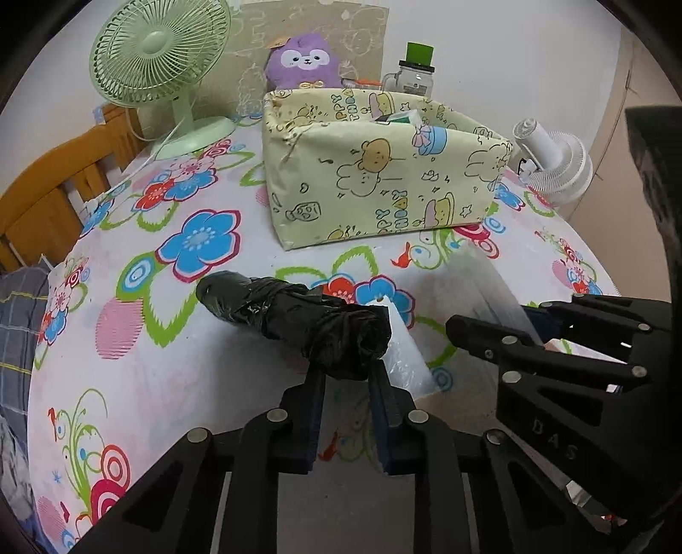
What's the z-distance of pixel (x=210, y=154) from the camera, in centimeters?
I'd say 32 centimeters.
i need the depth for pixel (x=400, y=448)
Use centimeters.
Around 7 centimeters.
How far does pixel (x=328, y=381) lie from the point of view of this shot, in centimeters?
Roughly 14 centimeters from the viewpoint.
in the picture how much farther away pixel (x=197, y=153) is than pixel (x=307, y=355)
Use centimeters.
Something like 21 centimeters.
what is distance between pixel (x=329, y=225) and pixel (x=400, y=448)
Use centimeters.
Approximately 15 centimeters.
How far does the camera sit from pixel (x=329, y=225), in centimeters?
18 centimeters or so.
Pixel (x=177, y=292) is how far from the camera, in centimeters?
The depth is 17 centimeters.
